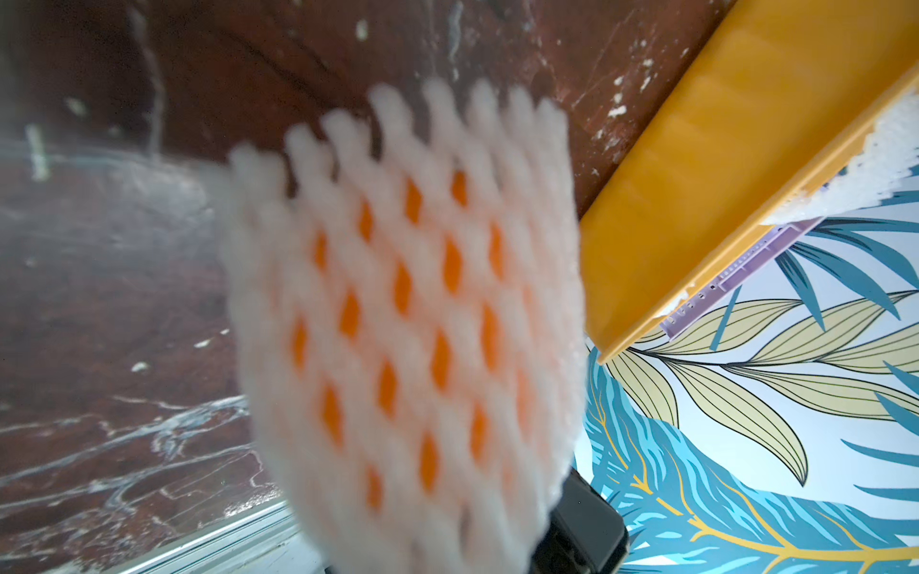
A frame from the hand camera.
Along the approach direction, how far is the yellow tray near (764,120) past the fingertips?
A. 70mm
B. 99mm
A.
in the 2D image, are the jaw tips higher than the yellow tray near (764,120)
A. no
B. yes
A.
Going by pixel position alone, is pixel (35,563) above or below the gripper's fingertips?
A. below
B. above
A.
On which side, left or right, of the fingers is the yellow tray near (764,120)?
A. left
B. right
B.
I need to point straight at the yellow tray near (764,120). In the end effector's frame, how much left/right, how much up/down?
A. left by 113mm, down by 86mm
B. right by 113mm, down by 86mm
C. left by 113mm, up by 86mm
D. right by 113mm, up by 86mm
D.
